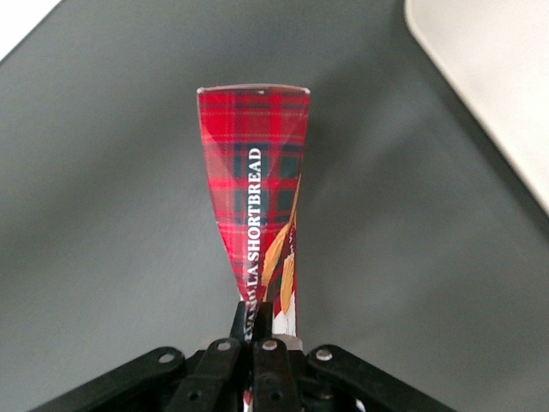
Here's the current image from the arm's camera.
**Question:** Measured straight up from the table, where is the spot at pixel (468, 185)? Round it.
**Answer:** about 0 centimetres

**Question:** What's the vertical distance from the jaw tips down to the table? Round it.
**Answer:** about 12 centimetres

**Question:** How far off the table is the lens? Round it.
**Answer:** about 27 centimetres

